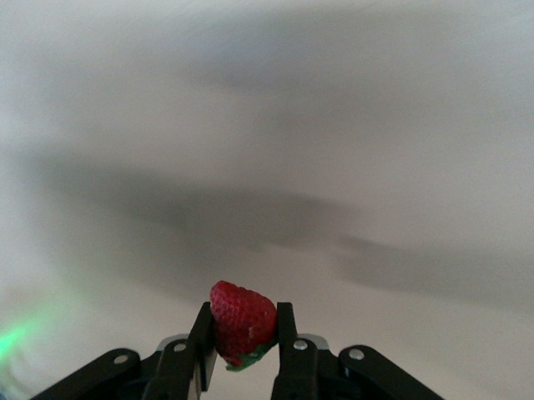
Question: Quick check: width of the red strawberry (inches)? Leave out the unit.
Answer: 1.1

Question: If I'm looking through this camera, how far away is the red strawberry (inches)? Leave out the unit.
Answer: 5.4

